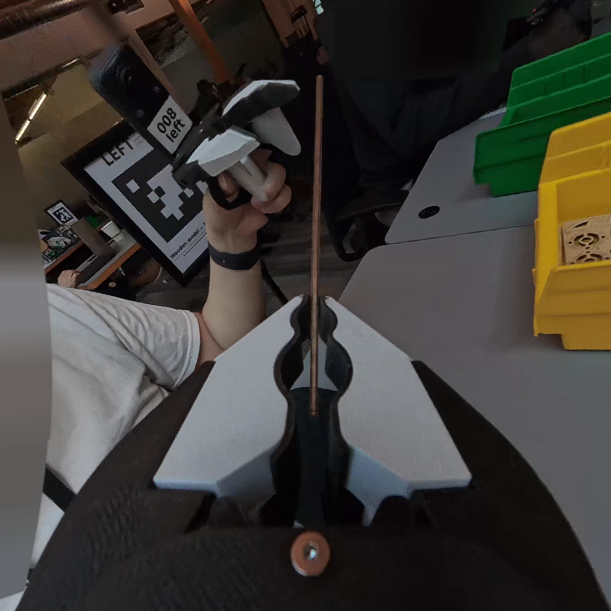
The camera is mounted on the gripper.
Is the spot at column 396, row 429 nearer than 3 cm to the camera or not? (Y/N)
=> N
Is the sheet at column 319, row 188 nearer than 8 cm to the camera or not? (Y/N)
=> N
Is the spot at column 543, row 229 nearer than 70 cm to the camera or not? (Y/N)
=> Y
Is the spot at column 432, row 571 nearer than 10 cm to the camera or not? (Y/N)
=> Y
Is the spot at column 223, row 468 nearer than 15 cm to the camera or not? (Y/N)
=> Y
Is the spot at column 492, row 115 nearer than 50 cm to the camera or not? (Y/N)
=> N
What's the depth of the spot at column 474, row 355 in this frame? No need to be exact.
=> 31 cm
